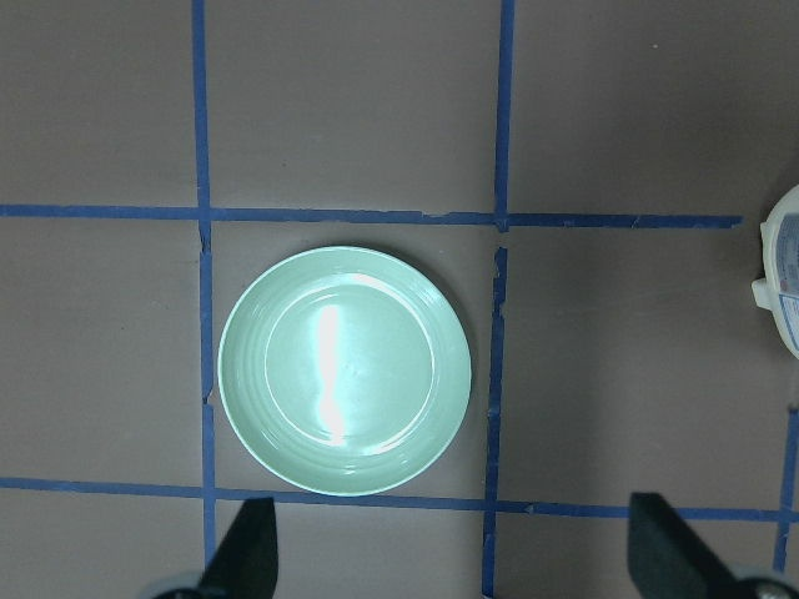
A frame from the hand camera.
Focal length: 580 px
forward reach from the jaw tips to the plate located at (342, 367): 0.320m
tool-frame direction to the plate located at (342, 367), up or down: down
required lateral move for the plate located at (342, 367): left
